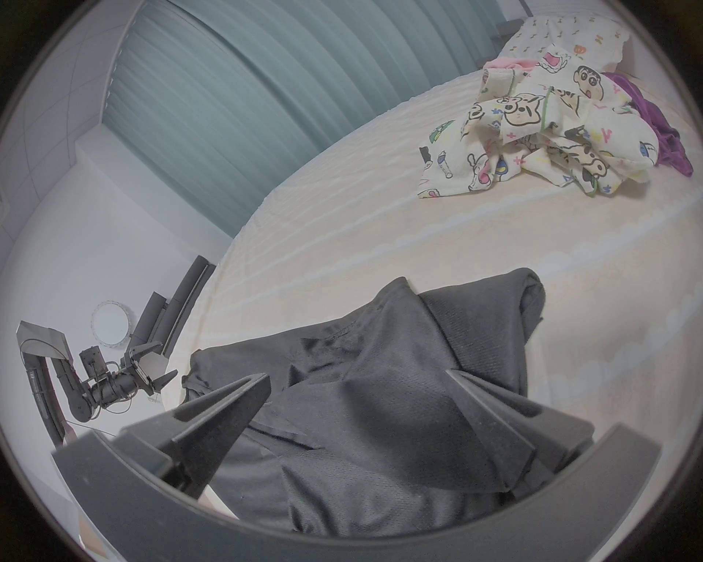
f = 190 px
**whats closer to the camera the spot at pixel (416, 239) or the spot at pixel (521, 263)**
the spot at pixel (521, 263)

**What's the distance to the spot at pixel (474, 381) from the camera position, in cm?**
around 7.2 centimeters

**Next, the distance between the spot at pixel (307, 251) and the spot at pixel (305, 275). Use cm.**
around 5.9 centimeters

